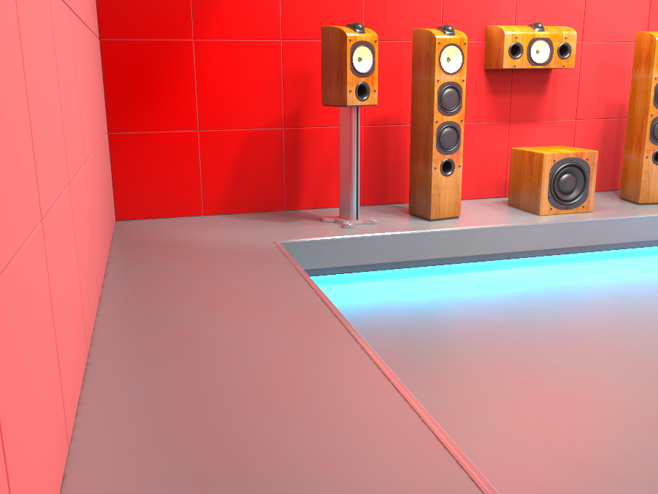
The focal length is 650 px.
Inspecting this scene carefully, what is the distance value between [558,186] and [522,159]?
0.27m

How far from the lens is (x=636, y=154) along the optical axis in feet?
13.3

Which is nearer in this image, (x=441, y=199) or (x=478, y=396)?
(x=478, y=396)

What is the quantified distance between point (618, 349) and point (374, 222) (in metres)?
1.47

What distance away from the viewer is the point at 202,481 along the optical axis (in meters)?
1.27

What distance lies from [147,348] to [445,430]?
3.01ft

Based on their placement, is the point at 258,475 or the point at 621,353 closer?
the point at 258,475

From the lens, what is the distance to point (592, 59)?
14.1 ft

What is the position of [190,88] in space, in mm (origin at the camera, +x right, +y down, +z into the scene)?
(-781, -899, 3655)

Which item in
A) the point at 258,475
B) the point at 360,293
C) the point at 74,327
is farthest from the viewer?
the point at 360,293

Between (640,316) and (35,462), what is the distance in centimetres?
259

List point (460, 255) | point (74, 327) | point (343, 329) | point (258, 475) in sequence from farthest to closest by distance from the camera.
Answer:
point (460, 255) → point (343, 329) → point (74, 327) → point (258, 475)

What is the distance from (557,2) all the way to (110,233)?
309 cm

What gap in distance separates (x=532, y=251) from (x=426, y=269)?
701 millimetres

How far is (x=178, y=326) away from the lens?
82.2 inches

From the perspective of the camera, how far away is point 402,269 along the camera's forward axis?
11.8ft

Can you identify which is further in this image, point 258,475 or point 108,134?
point 108,134

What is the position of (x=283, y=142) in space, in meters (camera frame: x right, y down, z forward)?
(-0.27, -0.62, 3.87)

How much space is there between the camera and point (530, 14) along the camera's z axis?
13.5 feet

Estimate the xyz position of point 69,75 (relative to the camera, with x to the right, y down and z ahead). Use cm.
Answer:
(-78, -51, 193)

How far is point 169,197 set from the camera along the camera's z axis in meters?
3.76

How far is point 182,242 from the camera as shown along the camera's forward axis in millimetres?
3187

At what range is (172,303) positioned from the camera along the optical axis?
2304 millimetres
